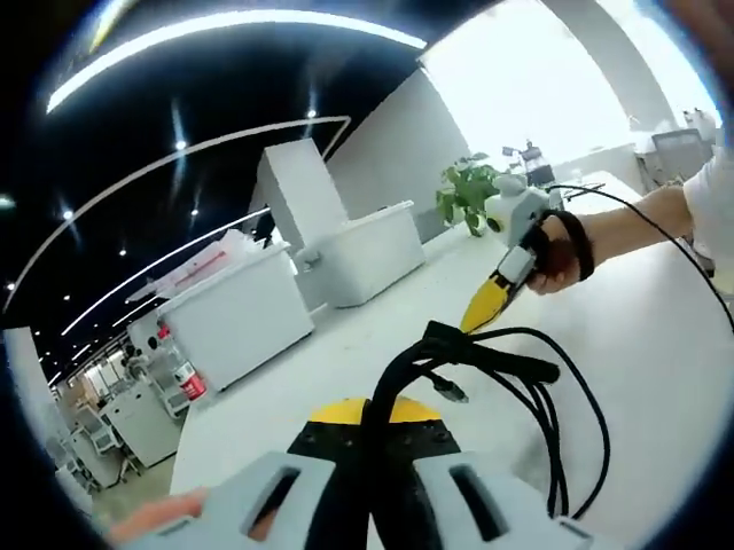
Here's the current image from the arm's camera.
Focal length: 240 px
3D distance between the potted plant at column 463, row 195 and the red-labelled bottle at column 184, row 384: 107.9 cm
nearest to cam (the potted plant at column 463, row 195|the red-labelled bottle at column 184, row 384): the red-labelled bottle
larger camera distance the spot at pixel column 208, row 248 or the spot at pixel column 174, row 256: the spot at pixel column 174, row 256
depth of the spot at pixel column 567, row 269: 20.3 cm
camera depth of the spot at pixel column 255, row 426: 29.7 cm
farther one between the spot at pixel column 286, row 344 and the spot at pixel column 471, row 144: the spot at pixel column 471, row 144
